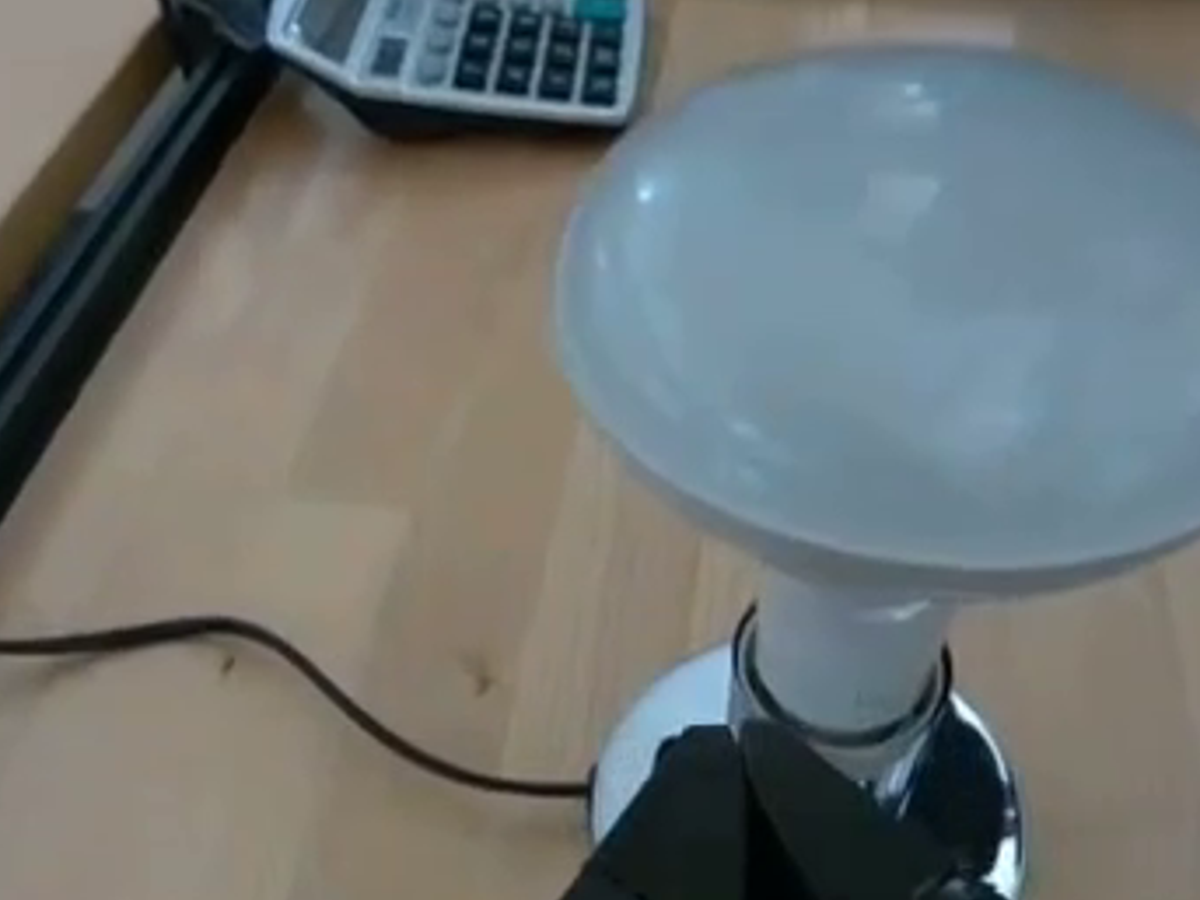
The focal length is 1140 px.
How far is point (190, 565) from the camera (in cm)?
32.6
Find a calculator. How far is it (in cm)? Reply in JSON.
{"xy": [460, 43], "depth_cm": 45.2}
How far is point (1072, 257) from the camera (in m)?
0.12
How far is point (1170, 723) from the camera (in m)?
0.28
